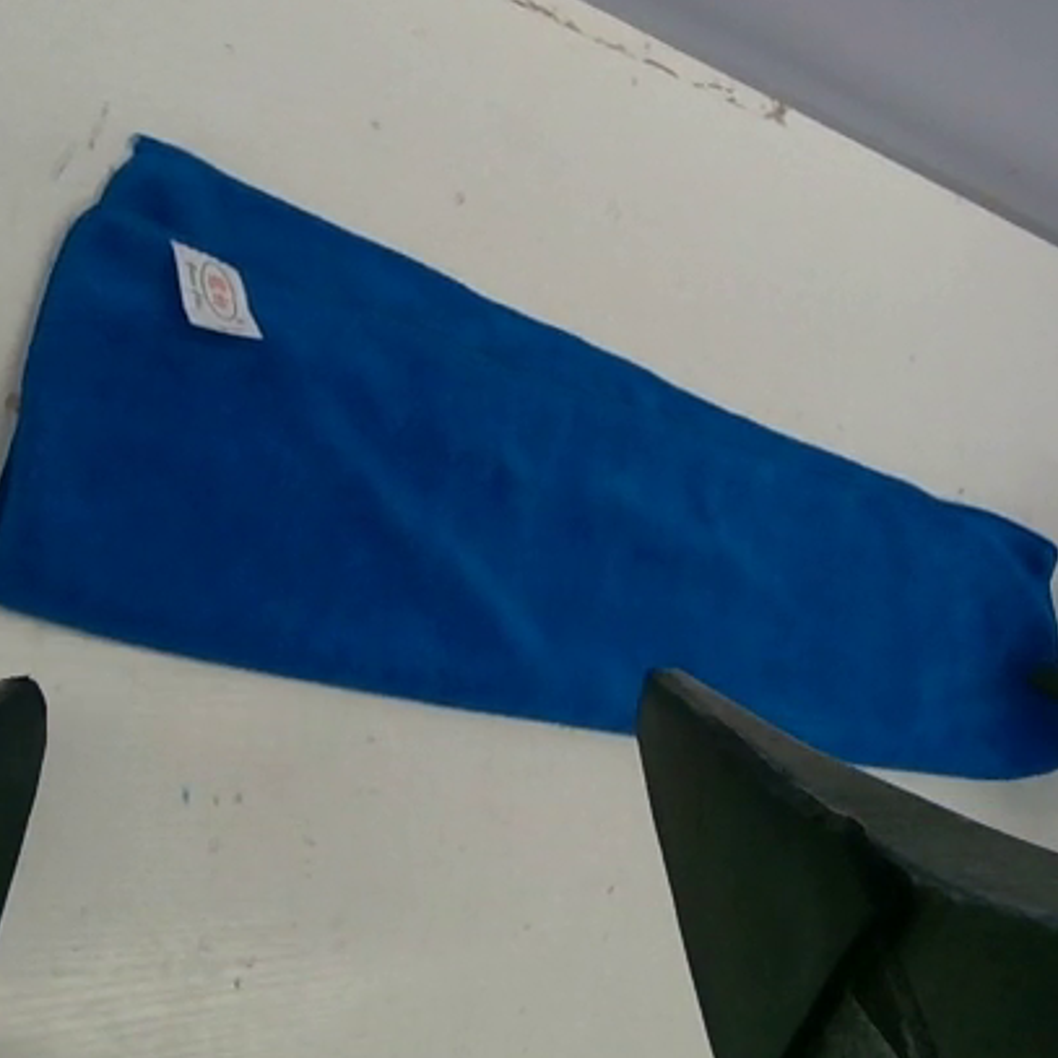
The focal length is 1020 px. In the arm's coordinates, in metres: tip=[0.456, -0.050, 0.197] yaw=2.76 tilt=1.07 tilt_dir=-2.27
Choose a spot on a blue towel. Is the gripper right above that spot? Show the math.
Blue towel: at (414, 492)
Going straight down, the gripper lands at: (55, 677)
Gap right in the picture ≈ 0.125 m
Gap up in the picture ≈ 0.067 m
Picture right, in the arm's axes = (cos(yaw), sin(yaw)) = (cos(2.76), sin(2.76)) = (-0.928, 0.372)
Picture up, in the arm's axes = (-sin(yaw), cos(yaw)) = (-0.372, -0.928)
Move = gap right · picture right + gap up · picture up = 0.125 · (-0.928, 0.372) + 0.067 · (-0.372, -0.928) = (-0.141, -0.016) m
Goal = tip + move = (0.456, -0.050) + (-0.141, -0.016) = (0.315, -0.066) m
Length of the move = √((-0.141)² + (-0.016)²) = 0.142 m
Lined up (within 0.02 m)? 0.142 ≥ 0.02, so no
